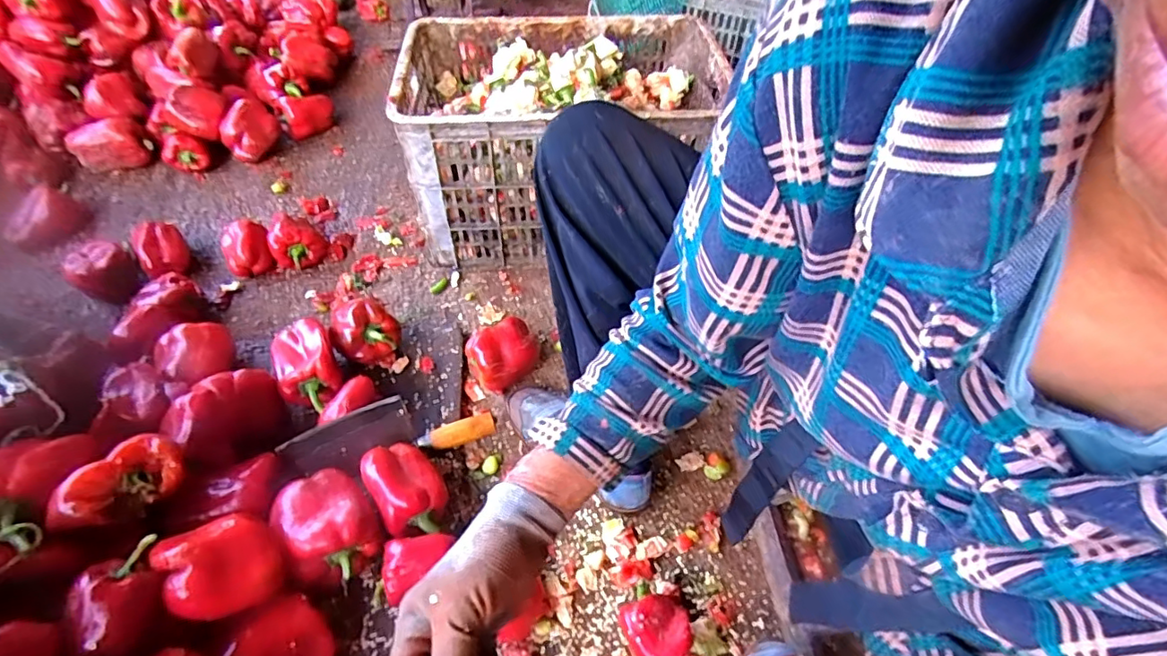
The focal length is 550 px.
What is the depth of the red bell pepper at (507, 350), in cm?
80.5
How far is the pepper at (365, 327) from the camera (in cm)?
80.0
